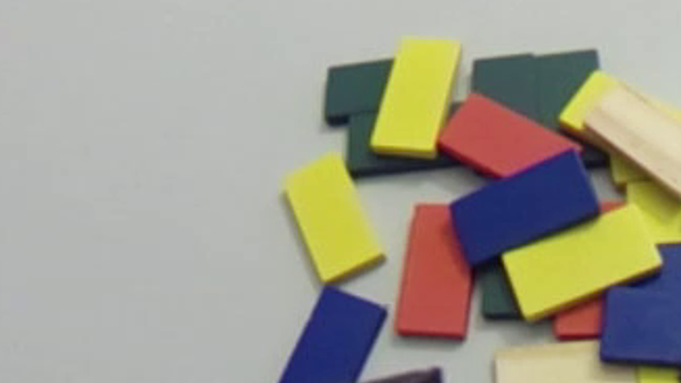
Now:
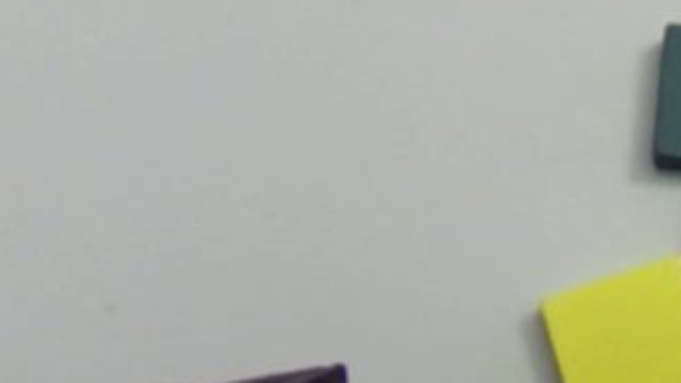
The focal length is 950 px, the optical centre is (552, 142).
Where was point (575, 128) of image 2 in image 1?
[295, 117]
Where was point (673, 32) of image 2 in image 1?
[331, 70]
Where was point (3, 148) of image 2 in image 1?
[36, 183]
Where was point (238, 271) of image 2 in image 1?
[156, 205]
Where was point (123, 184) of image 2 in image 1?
[100, 183]
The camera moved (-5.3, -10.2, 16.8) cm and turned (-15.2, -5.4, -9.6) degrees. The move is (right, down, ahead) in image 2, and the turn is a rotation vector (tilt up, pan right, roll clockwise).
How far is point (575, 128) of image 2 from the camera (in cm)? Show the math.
Same point in image 1: (295, 117)
Lens distortion: too large to triangulate
Estimated depth ≈ 14.3 cm
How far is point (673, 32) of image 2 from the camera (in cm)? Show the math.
Same point in image 1: (331, 70)
Lens distortion: small
Without the rotation = (331, 70) rotated by (15.2, 5.4, 9.6) degrees = (450, -221)
Disparity in y = -221 − 32 = -253 px
Pixels from centre = -221 − 142 = -363 px
Depth = (focal length × move down − pixels from centre × move ahead) / disparity = (950 × (-10.2) − (-363) × 16.8) / (-253) = (-9690 − (-6098.4)) / (-253) = -3591.6 / (-253) = 14.2 cm
